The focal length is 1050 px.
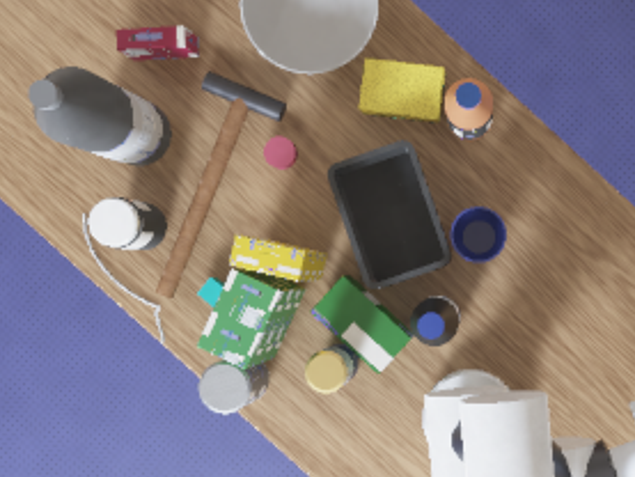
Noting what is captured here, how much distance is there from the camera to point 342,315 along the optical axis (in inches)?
53.35

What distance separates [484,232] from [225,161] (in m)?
0.359

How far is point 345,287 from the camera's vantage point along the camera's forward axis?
135.6 cm

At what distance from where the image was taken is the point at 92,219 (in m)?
1.358

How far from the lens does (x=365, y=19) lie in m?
1.418

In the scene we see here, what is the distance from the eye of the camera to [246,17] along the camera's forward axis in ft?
4.664

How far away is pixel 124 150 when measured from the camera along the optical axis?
1354 mm

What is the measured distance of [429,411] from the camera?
4.003ft

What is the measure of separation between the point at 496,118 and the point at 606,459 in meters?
0.493

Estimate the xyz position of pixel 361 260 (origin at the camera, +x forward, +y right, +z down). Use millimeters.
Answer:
(1359, 57, 28)

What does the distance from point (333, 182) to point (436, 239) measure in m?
0.163

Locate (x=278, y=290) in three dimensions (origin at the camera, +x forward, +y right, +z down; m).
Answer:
(1.268, -0.045, 0.062)

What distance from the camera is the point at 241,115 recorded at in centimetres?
144.0
